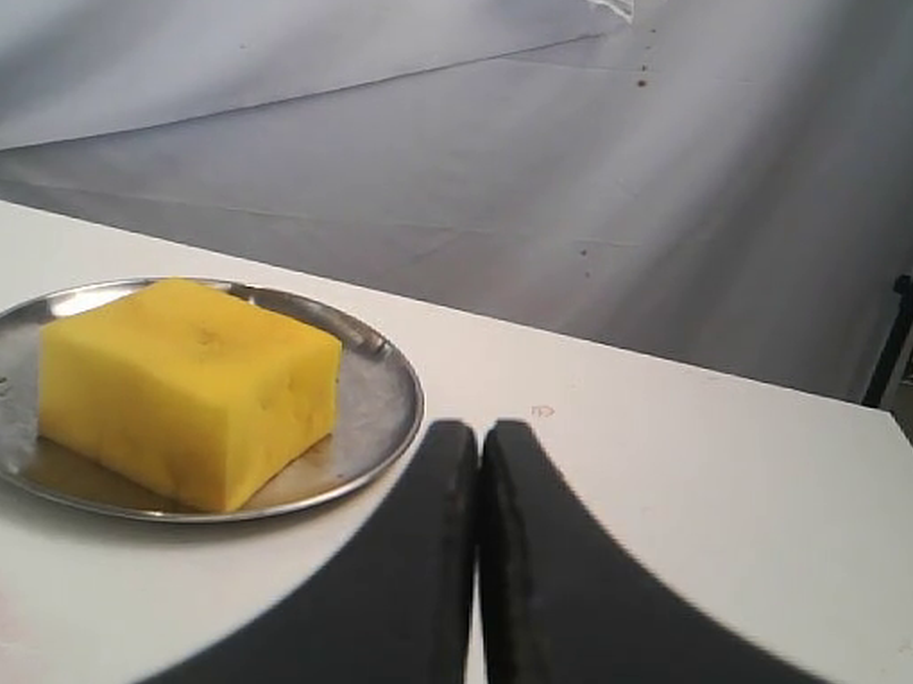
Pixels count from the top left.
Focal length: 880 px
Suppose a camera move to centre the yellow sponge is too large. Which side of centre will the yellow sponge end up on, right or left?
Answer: right
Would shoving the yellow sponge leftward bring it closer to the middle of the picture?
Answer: no
